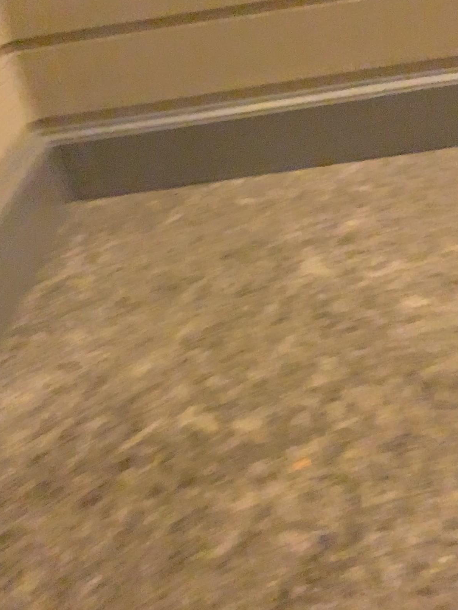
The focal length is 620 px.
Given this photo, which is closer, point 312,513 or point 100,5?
point 312,513

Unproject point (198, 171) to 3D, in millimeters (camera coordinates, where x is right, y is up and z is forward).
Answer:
(-128, 569, 2632)

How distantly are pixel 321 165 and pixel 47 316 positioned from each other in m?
1.33

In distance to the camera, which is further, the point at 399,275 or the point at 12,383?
the point at 399,275

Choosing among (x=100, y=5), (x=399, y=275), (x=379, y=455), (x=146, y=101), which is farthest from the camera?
(x=146, y=101)

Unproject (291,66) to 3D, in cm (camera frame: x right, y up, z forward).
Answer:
(25, 95, 246)

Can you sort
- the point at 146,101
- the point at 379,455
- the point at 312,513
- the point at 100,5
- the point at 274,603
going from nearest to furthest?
the point at 274,603
the point at 312,513
the point at 379,455
the point at 100,5
the point at 146,101

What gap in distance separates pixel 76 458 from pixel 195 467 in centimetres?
28

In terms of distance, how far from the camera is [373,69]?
2468 millimetres

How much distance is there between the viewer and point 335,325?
165cm

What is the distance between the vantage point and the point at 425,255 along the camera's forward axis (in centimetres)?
187

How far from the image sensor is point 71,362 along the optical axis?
1.69 metres

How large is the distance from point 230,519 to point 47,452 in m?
0.48

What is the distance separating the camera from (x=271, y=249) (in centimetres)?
205

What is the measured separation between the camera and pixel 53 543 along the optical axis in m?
1.20

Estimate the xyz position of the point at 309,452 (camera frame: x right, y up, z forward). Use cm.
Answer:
(17, -31, 129)

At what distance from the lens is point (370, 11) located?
2.35 meters

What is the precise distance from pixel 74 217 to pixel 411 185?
4.30 ft

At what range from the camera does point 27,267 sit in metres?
1.91

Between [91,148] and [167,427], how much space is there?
155 cm

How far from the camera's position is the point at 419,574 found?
103 cm

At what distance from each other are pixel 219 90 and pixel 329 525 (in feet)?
6.22

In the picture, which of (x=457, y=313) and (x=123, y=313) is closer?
(x=457, y=313)
